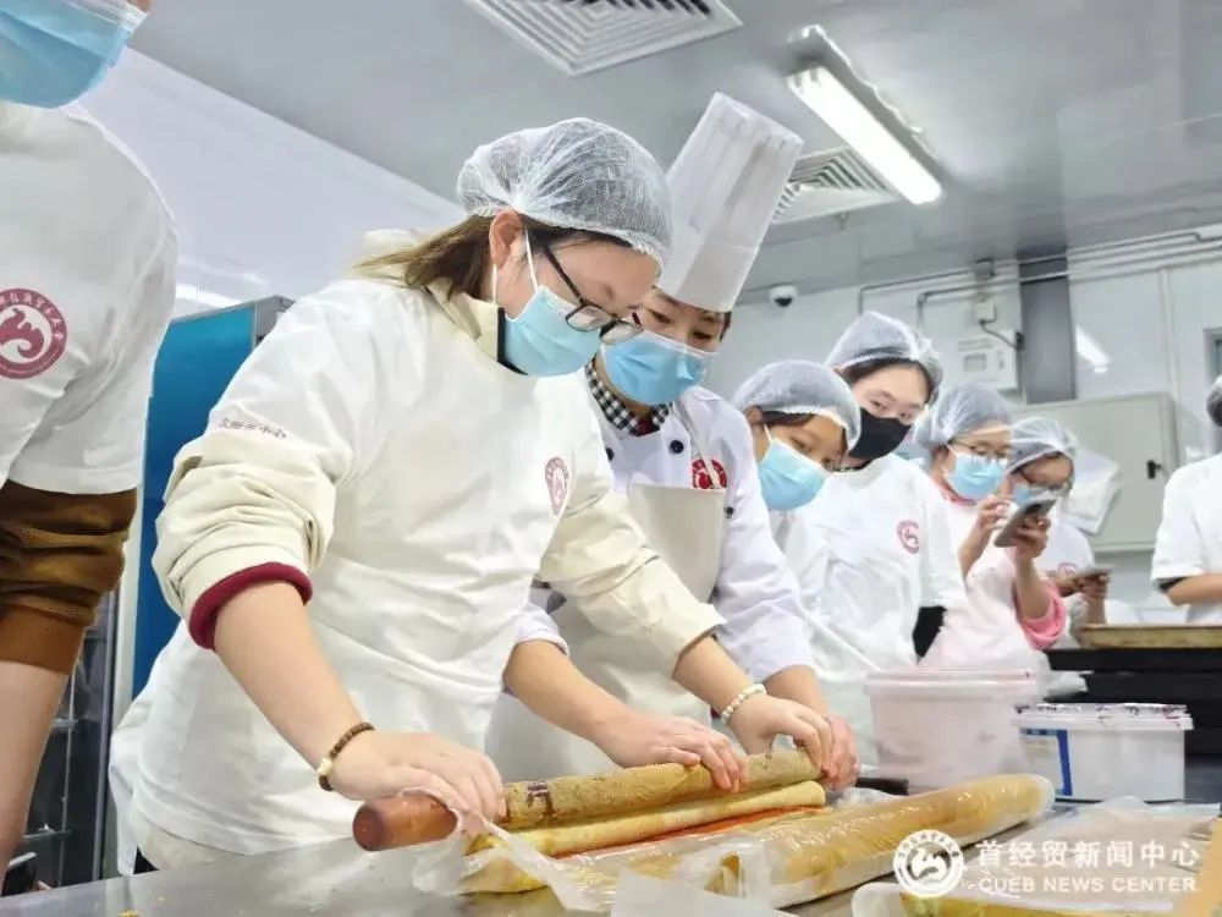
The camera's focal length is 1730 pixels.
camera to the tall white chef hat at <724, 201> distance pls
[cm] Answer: It's about 227.1 cm away.
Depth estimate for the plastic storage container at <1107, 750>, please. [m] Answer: I'd say 1.847 m.
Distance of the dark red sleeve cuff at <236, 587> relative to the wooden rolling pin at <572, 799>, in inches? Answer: It comes to 12.9 in.
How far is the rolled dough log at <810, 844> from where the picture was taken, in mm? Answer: 1434 mm from the camera.
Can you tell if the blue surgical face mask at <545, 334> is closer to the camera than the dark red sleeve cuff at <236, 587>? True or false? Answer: false
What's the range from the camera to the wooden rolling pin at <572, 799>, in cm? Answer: About 144.0 cm.
